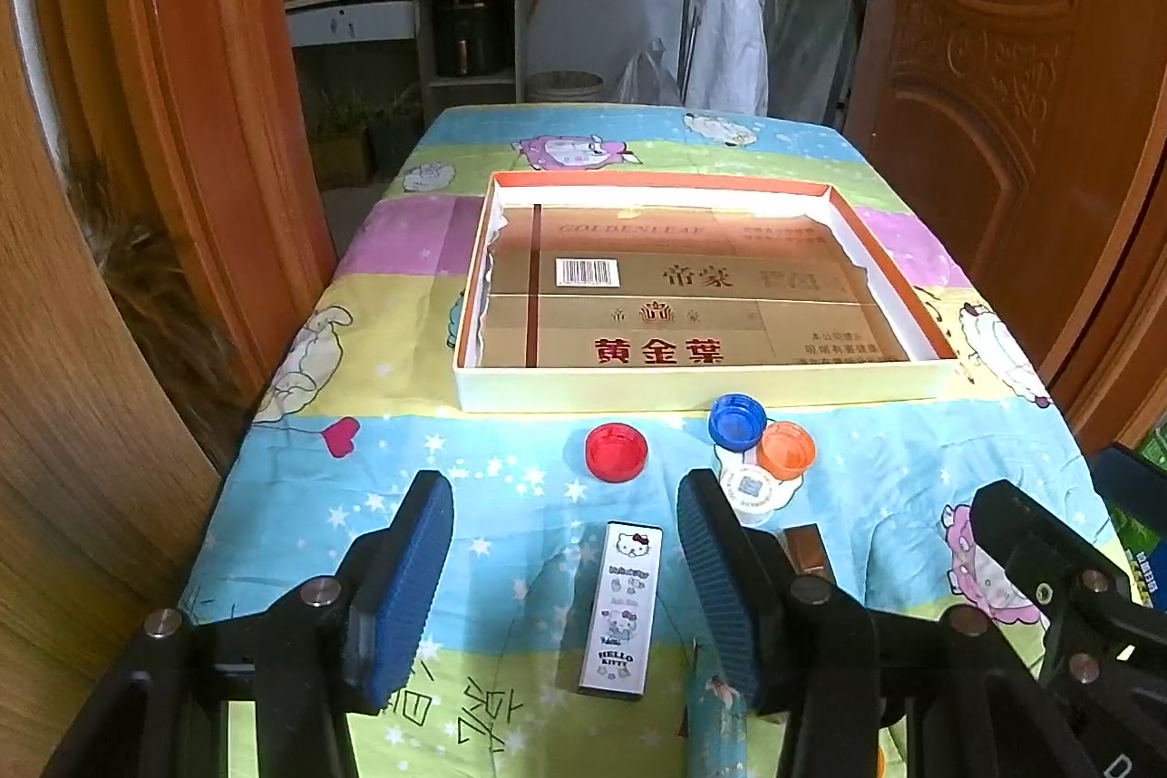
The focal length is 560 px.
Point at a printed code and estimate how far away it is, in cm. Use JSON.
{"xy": [752, 487], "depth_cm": 24.6}
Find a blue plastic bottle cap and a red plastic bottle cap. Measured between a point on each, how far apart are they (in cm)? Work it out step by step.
Blue plastic bottle cap: pixel (738, 419), depth ≈ 28.0 cm
Red plastic bottle cap: pixel (616, 451), depth ≈ 26.9 cm
Offset across the image ≈ 6.7 cm
Depth offset = 28.0 - 26.9 = 1.1 cm
Total distance = √(offset across the image² + depth offset²) = √(6.7² + 1.1²) = 6.8 cm
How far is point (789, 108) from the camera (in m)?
1.597
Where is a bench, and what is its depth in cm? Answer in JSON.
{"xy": [892, 502], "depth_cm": 24.6}
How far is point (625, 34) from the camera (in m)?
2.000
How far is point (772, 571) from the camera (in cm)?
8.1
